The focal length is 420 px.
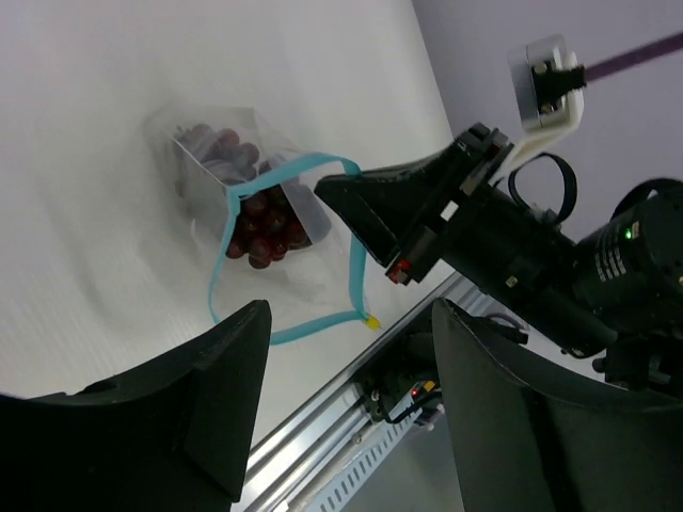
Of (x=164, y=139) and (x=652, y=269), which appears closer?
(x=652, y=269)

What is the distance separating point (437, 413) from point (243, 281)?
0.346 m

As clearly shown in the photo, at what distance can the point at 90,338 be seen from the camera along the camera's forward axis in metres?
0.313

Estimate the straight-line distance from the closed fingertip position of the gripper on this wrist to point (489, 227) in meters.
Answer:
0.126

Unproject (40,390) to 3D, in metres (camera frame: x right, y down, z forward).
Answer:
(-0.216, 0.095, 0.290)

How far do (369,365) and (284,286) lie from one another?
149 millimetres

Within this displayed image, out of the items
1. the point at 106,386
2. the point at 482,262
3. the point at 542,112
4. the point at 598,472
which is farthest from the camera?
the point at 482,262

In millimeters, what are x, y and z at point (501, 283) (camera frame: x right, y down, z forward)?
(93, 16, 250)

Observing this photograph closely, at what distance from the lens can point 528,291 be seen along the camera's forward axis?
245 millimetres

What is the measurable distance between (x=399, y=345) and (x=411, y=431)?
12.1 cm

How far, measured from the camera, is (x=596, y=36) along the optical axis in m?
0.524

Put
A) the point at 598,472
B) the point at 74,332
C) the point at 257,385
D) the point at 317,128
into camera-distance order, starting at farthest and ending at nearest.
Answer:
1. the point at 317,128
2. the point at 74,332
3. the point at 257,385
4. the point at 598,472

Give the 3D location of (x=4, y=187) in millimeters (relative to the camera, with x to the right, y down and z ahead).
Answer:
(-236, -48, 284)

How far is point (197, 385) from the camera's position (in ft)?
0.266

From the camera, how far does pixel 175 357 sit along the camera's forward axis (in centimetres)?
9.2

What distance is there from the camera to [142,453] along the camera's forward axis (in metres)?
0.061

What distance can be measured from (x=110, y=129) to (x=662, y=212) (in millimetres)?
368

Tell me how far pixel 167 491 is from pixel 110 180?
317mm

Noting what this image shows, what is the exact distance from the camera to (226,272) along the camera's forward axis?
1.284ft

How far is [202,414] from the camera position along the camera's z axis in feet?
0.273

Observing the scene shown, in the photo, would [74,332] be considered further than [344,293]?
No

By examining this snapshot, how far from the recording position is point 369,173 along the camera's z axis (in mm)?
289

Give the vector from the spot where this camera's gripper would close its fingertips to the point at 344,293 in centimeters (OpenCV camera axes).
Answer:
(-0.4, 2.4, 34.1)

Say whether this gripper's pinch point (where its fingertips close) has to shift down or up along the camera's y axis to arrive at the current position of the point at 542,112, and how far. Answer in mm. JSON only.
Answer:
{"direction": "up", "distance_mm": 90}

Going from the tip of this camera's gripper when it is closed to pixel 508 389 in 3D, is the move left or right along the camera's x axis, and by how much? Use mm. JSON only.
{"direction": "right", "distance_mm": 29}

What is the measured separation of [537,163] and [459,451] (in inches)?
24.55

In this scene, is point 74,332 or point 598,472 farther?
point 74,332
